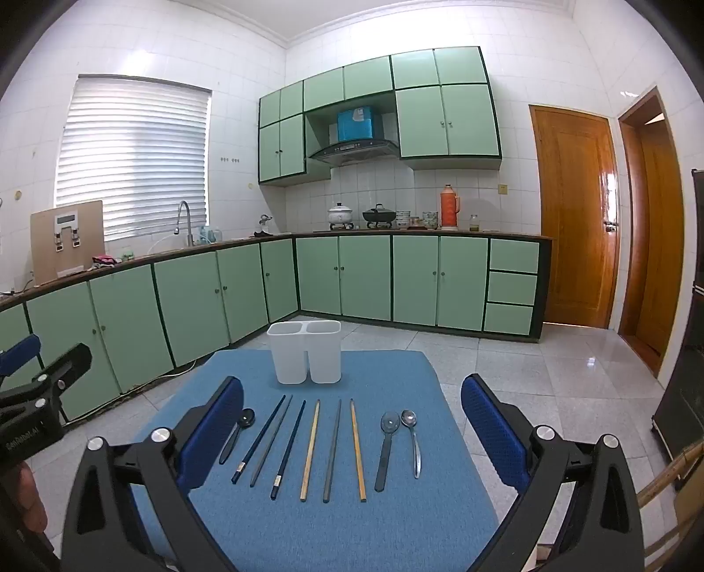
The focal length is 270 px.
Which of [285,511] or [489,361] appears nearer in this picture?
[285,511]

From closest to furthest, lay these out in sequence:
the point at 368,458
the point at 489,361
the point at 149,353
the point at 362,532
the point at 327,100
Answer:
the point at 362,532
the point at 368,458
the point at 149,353
the point at 489,361
the point at 327,100

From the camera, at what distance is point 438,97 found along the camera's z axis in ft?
5.206

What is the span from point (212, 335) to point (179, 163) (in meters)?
1.484

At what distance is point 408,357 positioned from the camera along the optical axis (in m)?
0.673

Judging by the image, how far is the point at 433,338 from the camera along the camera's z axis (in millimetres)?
1968

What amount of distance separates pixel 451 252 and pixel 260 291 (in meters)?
1.505

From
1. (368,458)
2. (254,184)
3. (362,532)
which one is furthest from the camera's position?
(254,184)

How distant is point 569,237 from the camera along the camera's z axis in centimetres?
178.6

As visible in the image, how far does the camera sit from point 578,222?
170.4cm

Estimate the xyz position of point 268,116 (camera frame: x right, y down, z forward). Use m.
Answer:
(-0.903, -1.970, 2.313)

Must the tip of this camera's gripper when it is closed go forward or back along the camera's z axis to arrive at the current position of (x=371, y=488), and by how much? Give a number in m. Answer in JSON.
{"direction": "forward", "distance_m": 0.170}

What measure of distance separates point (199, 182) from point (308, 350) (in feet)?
7.304

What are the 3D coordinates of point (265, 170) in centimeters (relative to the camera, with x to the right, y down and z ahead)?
(-91.3, -136.6, 250.9)

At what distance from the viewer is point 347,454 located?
367mm

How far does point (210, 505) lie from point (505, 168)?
268.3 cm

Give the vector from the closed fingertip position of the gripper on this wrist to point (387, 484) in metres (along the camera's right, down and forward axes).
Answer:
(0.047, 0.215, 0.176)

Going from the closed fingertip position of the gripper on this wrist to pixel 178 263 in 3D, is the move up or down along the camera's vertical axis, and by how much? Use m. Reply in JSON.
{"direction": "up", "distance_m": 0.261}

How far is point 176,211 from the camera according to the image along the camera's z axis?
181.3 cm

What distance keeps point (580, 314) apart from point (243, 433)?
2.792 meters

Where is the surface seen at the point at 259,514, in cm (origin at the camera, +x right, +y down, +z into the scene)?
(-11.8, 27.3, 24.8)

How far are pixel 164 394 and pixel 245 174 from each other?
2193 millimetres

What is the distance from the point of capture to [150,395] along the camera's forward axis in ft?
3.989

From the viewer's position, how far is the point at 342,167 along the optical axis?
8.553ft

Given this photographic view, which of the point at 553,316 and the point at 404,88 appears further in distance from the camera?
the point at 553,316

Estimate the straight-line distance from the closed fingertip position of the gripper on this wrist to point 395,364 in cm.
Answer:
53.2

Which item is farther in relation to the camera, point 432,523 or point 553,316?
point 553,316
